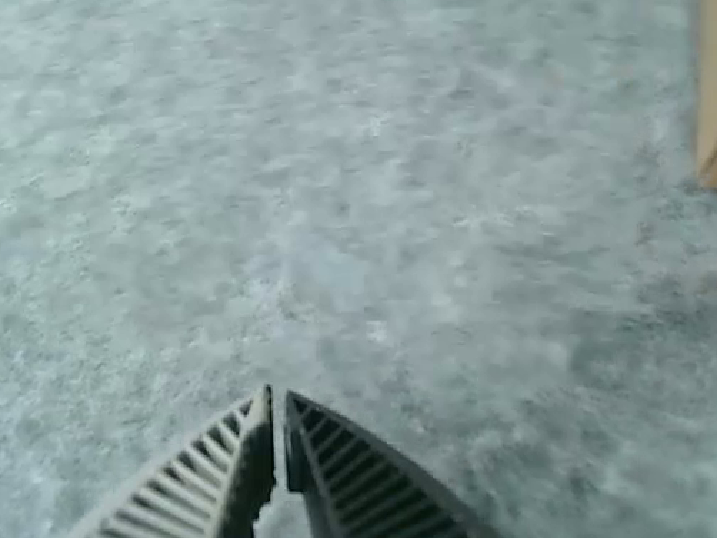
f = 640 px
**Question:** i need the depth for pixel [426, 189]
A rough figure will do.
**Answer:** approximately 18 cm

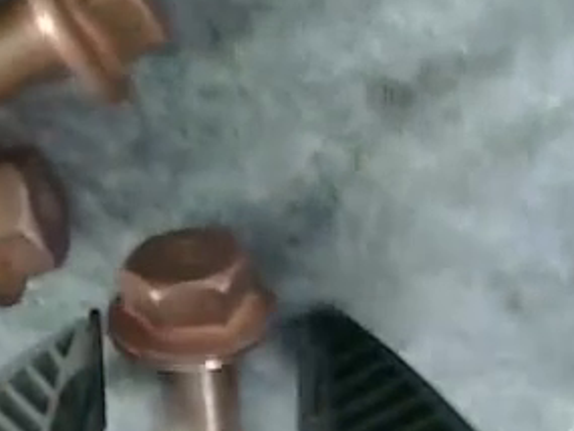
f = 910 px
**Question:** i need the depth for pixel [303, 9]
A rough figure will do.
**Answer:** approximately 11 cm

